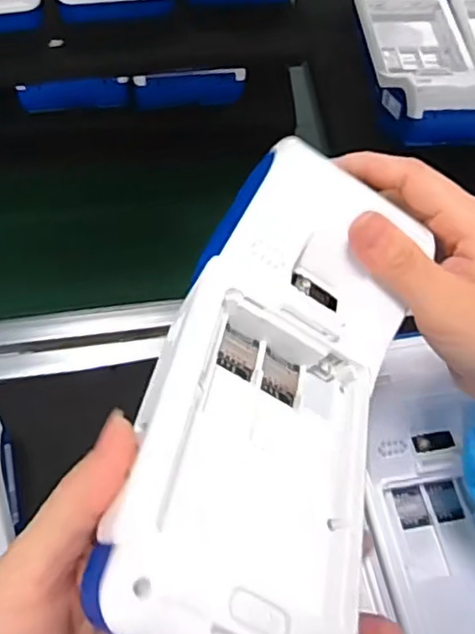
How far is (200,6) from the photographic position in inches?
15.44

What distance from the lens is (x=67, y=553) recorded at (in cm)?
17.5

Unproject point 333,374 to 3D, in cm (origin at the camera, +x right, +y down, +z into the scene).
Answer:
(3.8, 2.2, 25.3)

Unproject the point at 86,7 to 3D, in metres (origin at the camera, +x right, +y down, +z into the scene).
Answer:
(-0.097, -0.199, 0.371)

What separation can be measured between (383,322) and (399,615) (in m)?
0.16

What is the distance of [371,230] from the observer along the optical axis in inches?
9.01

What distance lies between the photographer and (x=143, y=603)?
0.520 ft

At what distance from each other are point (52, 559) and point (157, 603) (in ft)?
0.11

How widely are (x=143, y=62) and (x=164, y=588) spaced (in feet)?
1.11

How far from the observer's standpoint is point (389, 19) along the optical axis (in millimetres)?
545

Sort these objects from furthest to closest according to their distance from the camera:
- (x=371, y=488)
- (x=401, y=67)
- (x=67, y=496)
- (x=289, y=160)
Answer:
(x=401, y=67) > (x=371, y=488) > (x=289, y=160) > (x=67, y=496)

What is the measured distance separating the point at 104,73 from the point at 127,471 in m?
0.30

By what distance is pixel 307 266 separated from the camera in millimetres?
245

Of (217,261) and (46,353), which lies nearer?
(217,261)

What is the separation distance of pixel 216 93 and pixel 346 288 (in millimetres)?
225

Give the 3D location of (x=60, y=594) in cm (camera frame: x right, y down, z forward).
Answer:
(-4.9, 7.5, 17.5)

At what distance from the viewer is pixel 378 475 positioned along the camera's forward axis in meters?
0.34

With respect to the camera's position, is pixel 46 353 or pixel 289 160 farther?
pixel 46 353

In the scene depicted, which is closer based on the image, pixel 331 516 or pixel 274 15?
pixel 331 516

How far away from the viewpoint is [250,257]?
0.23 metres

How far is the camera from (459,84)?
0.44 metres

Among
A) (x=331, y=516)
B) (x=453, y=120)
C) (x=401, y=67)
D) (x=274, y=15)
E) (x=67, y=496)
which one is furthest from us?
(x=401, y=67)

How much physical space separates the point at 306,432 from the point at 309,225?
77mm
